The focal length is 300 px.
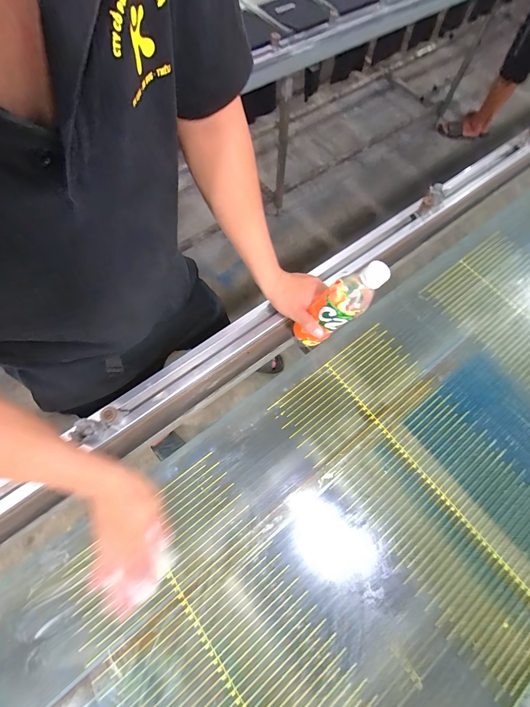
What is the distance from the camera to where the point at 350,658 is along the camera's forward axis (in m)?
0.401

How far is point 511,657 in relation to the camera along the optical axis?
40.6cm

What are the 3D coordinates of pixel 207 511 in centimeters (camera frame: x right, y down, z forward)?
(-9.0, 24.4, 46.5)

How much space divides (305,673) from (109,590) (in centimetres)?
28.3

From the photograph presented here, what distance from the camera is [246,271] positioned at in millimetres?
1610

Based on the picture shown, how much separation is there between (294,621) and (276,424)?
269mm

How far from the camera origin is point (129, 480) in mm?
434

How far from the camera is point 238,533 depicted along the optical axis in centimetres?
45.8

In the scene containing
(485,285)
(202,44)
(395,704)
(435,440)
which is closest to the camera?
(202,44)

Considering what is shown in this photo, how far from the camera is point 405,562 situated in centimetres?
44.2

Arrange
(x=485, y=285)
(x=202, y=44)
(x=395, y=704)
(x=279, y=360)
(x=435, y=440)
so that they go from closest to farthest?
1. (x=202, y=44)
2. (x=395, y=704)
3. (x=435, y=440)
4. (x=485, y=285)
5. (x=279, y=360)

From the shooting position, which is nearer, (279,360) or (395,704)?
(395,704)

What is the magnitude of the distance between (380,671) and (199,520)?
0.307m

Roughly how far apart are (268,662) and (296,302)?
0.507 meters

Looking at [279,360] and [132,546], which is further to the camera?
[279,360]

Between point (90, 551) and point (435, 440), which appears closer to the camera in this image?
point (90, 551)

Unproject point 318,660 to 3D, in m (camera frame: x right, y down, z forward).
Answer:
(0.071, 0.410, 0.402)

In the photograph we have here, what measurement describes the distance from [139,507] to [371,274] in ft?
1.475

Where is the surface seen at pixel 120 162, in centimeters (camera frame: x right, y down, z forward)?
(-11.8, -15.6, 24.5)

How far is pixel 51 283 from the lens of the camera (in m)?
0.253

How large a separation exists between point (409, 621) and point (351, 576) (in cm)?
9.2

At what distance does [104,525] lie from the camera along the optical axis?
0.415 m

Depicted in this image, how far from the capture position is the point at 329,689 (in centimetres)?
39.1
